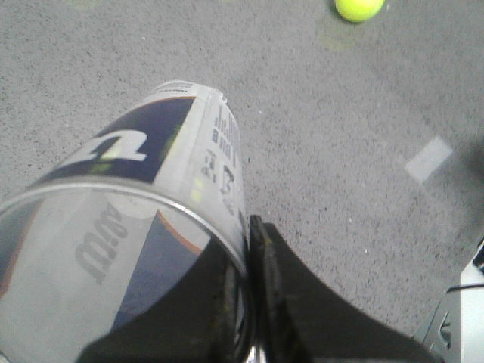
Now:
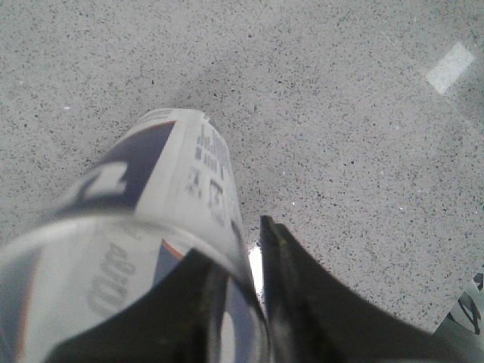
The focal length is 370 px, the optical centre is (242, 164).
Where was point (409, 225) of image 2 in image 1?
[372, 265]
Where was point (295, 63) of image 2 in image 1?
[283, 129]
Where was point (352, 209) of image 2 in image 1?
[325, 247]
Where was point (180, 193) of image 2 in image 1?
moved
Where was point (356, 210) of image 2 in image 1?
[328, 248]
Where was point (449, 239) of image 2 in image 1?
[407, 279]
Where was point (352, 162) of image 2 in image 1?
[325, 209]
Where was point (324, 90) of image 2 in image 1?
[304, 151]
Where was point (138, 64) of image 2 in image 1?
hidden
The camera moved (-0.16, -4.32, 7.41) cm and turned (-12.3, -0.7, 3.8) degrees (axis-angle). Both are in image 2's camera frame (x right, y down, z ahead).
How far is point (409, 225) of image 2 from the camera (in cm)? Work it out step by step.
Same point in image 1: (372, 265)
Lens distortion: small
With the camera's turn undone = (372, 265) rotated by (12.3, 0.7, -3.8) degrees = (377, 175)
Disparity in y = 175 - 225 = -50 px
Pixels from centre = 175 - 164 = 11 px
Depth = (focal length * move down - pixels from centre * move ahead) / disparity = (370 * (-4.32) - 11 * 7.41) / (-50) = (-1598.4 - 81.51) / (-50) = -1679.91 / (-50) = 33.6 cm
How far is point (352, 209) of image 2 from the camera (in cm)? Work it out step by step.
Same point in image 1: (325, 247)
Lens distortion: small
With the camera's turn undone = (325, 247) rotated by (12.3, 0.7, -3.8) degrees = (330, 161)
Disparity in y = 161 - 209 = -48 px
Pixels from centre = 161 - 164 = -3 px
Depth = (focal length * move down - pixels from centre * move ahead) / disparity = (370 * (-4.32) - (-3) * 7.41) / (-48) = (-1598.4 - (-22.23)) / (-48) = -1576.17 / (-48) = 32.8 cm
